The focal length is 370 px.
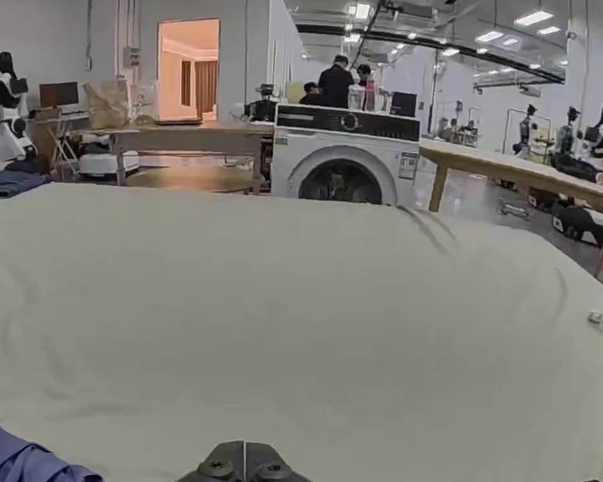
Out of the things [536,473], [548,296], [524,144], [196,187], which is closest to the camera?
[536,473]

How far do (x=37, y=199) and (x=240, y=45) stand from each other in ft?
19.025

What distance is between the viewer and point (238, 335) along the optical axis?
1.384 feet

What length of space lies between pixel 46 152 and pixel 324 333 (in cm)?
494.2

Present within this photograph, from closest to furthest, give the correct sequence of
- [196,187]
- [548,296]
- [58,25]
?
[548,296], [196,187], [58,25]

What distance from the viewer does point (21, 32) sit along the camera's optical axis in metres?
3.753

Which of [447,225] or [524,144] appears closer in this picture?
[447,225]

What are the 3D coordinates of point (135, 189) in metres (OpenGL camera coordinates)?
(-0.520, 0.172, -1.090)

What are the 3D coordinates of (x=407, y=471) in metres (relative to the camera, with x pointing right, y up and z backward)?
(0.096, -0.188, -0.264)

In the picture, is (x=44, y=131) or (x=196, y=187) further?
(x=44, y=131)

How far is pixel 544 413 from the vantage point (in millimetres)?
336

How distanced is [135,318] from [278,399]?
21.6 cm

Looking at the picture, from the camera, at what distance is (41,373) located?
301 millimetres

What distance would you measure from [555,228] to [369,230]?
4.026m

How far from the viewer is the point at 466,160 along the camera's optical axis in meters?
1.395

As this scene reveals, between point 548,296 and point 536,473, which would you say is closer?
point 536,473

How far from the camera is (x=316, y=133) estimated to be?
1436mm

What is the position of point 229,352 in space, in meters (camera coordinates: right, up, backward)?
(-0.078, -0.123, -0.389)

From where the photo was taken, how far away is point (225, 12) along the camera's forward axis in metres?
5.516

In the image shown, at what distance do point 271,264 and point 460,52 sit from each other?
821.8 cm

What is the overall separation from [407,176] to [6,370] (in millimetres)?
1457

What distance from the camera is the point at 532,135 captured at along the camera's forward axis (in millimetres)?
5473

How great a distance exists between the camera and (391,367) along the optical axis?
396 mm
